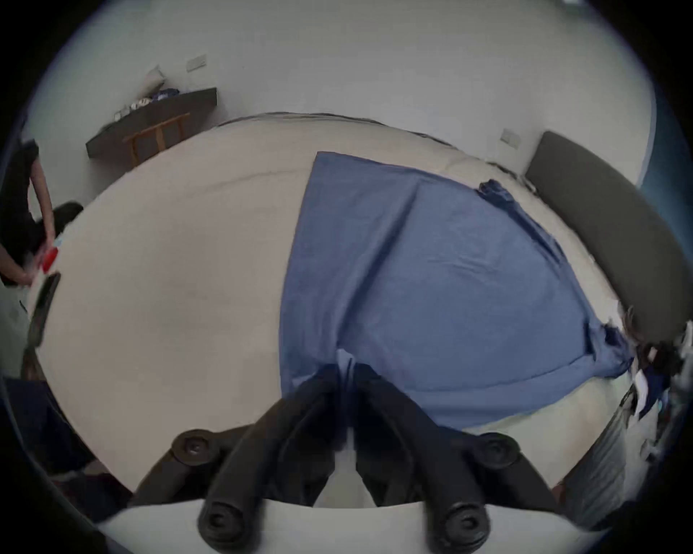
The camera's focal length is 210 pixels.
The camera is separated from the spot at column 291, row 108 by 96.5 cm.
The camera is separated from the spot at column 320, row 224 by 23.4 cm.
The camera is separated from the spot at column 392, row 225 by 25.2 cm.
